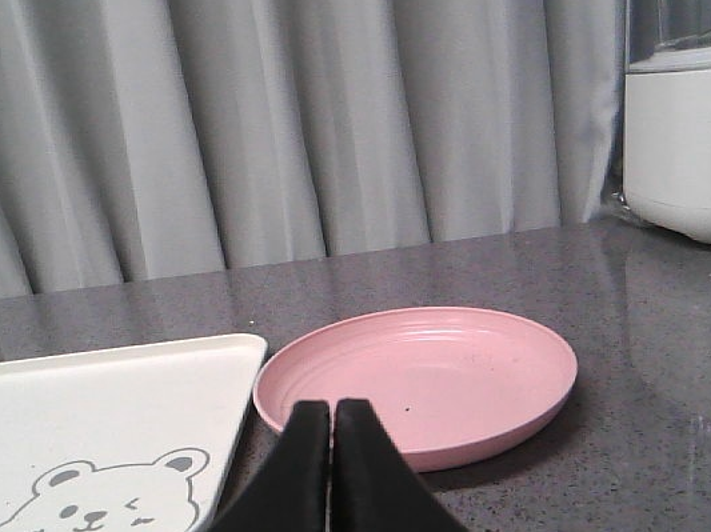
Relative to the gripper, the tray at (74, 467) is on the left.
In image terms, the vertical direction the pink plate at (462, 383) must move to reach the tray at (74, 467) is down.
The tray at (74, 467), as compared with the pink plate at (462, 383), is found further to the left in the image.
